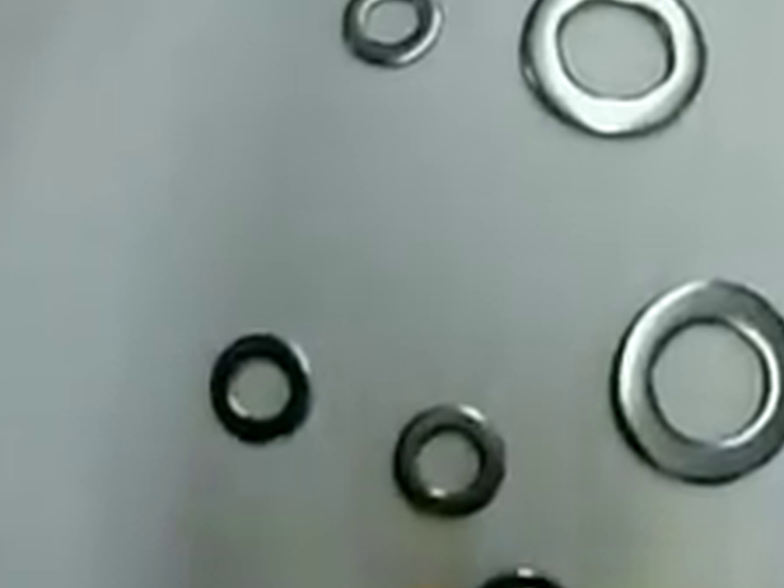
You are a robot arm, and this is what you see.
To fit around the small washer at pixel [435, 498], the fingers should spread 19mm.
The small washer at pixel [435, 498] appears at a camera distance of 125mm.
